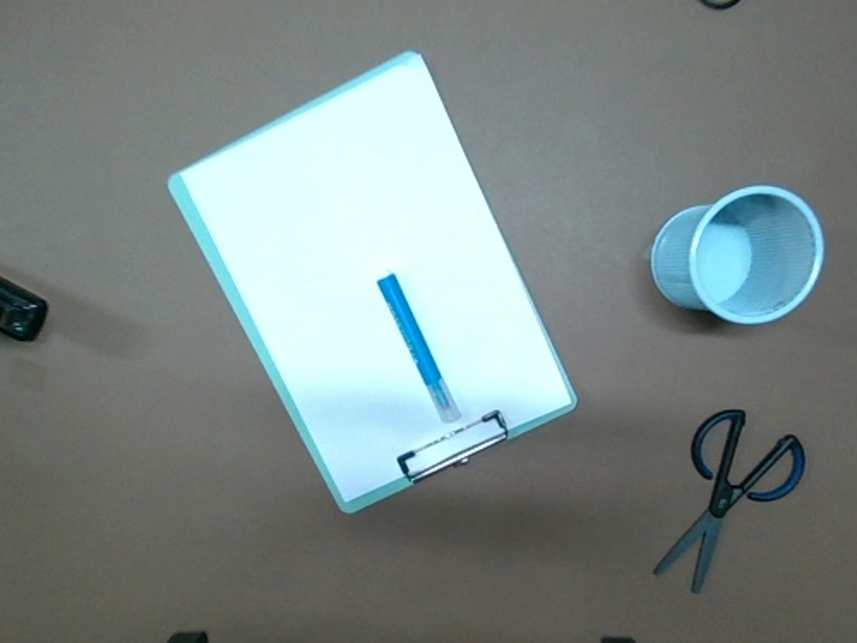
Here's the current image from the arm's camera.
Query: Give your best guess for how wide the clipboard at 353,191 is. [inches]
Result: 8.7
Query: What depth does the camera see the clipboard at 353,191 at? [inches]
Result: 20.6
